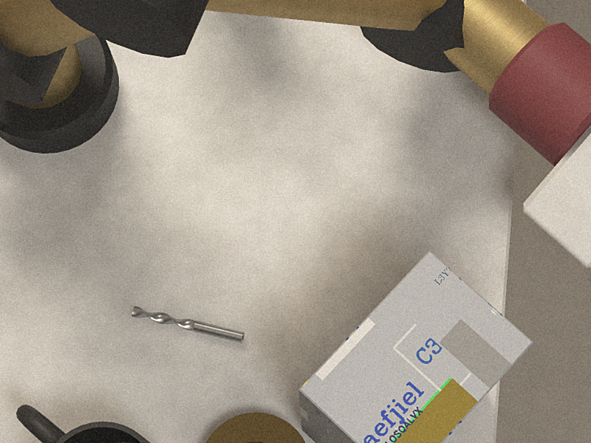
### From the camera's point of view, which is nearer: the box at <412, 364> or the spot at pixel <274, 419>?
The box at <412, 364>

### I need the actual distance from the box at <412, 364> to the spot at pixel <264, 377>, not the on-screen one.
~192 millimetres

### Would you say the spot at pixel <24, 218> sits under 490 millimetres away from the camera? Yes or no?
No

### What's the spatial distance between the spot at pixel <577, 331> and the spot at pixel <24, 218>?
~922 millimetres

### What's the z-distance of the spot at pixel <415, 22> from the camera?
~727 millimetres

